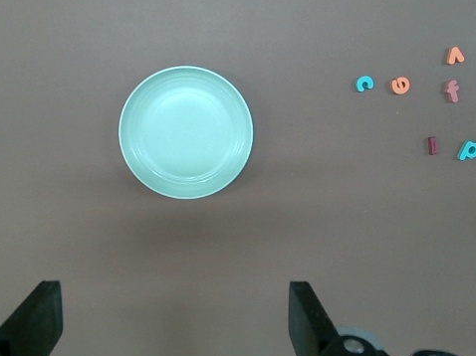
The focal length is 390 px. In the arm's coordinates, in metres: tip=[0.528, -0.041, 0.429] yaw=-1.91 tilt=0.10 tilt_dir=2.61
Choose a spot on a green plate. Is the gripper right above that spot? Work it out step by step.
Green plate: pixel (184, 119)
Spot straight below the gripper: (199, 131)
Gap right in the picture ≈ -0.021 m
Gap up in the picture ≈ 0.018 m
Picture right, in the arm's axes = (cos(yaw), sin(yaw)) = (cos(-1.91), sin(-1.91)) = (-0.333, -0.943)
Picture up, in the arm's axes = (-sin(yaw), cos(yaw)) = (0.943, -0.333)
Move = gap right × picture right + gap up × picture up = -0.021 × (-0.333, -0.943) + 0.018 × (0.943, -0.333) = (0.024, 0.014) m
Target = tip + move = (0.528, -0.041) + (0.024, 0.014) = (0.552, -0.027) m
Length of the move = √(0.024² + 0.014²) = 0.028 m
Lined up (within 0.02 m)? 0.028 ≥ 0.02, so no
